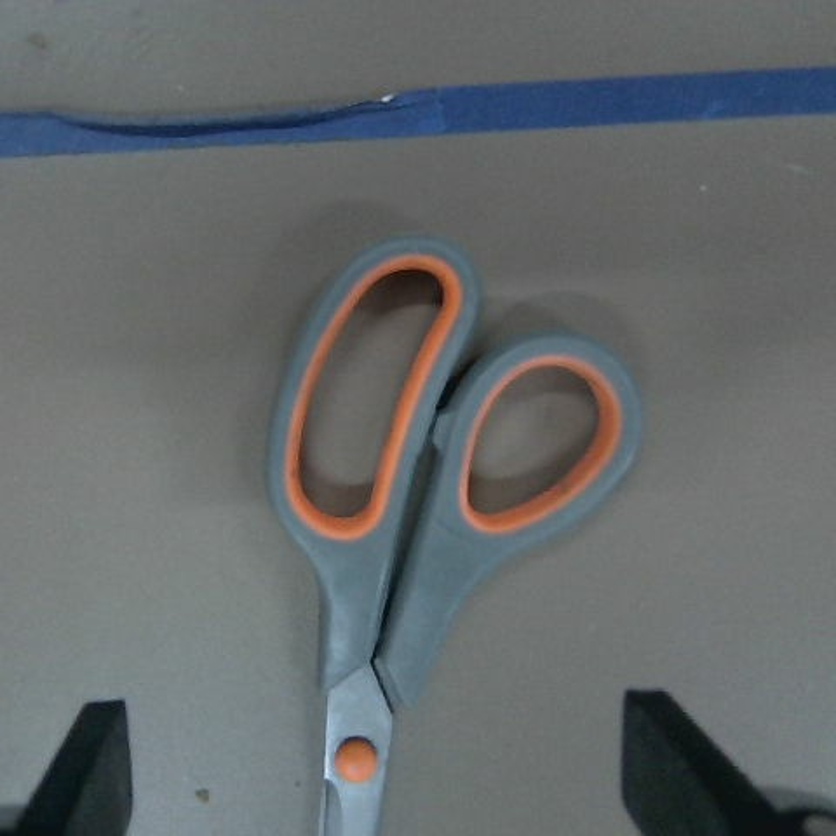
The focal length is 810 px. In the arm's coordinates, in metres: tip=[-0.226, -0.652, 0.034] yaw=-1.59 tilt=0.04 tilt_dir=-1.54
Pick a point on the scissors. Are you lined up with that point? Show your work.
Scissors: pixel (373, 657)
Spot straight below the gripper: (358, 660)
Offset right in the image ≈ 0.004 m
Offset up in the image ≈ 0.000 m
Image right, in the arm's axes = (cos(yaw), sin(yaw)) = (cos(-1.59), sin(-1.59)) = (-0.019, -1.000)
Image up, in the arm's axes = (-sin(yaw), cos(yaw)) = (1.000, -0.019)
Move = offset right × image right + offset up × image up = 0.004 × (-0.019, -1.000) + 0.000 × (1.000, -0.019) = (0.000, -0.004) m
Target = tip + move = (-0.226, -0.652) + (0.000, -0.004) = (-0.226, -0.656) m
Length of the move = √(0.000² + (-0.004)²) = 0.004 m
Lined up (within 0.02 m)? 0.004 < 0.02, so yes
